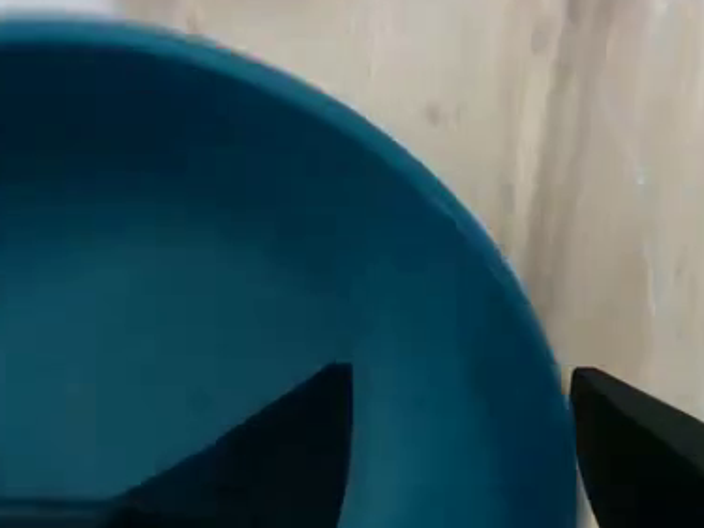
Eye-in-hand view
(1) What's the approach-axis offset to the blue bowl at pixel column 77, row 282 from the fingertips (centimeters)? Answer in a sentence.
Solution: The along-axis distance from the fingertips to the blue bowl at pixel column 77, row 282 works out to 2.4 cm.
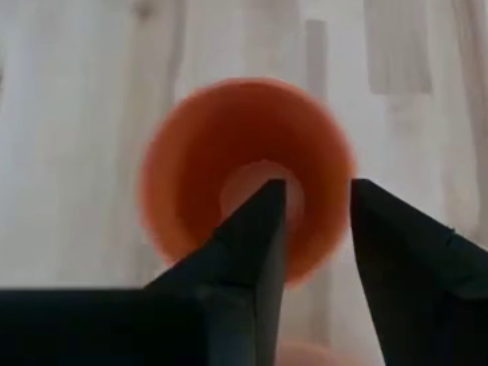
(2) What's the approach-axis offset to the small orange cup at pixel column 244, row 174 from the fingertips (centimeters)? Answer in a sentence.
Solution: The along-axis distance from the fingertips to the small orange cup at pixel column 244, row 174 works out to 8.4 cm.
